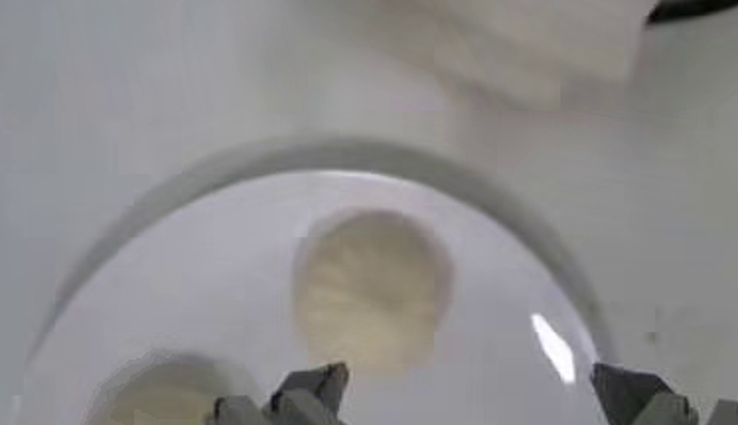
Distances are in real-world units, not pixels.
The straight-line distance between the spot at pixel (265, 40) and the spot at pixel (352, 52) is 4.8 centimetres.
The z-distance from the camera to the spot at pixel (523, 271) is 33.8 centimetres.
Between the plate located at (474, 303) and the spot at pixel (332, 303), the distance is 7.6 centimetres.
